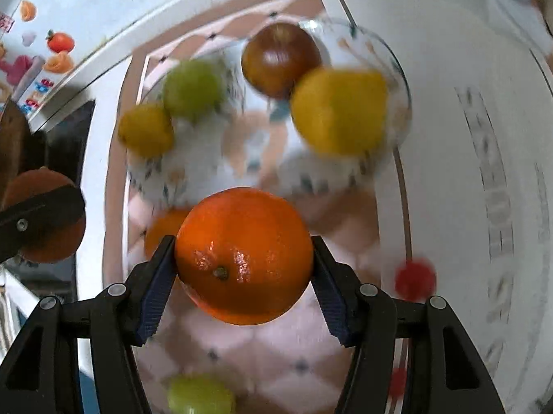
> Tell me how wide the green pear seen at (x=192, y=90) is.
6.3 cm, roughly.
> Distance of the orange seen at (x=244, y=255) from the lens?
Its depth is about 8.3 cm.
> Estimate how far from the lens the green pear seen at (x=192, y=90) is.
About 20.9 cm from the camera.
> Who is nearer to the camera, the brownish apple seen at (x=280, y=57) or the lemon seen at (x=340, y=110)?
The lemon is nearer.
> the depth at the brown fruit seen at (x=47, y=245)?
9.4 cm, roughly.
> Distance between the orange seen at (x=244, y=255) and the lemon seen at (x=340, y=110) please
Straight line: 9.8 cm.
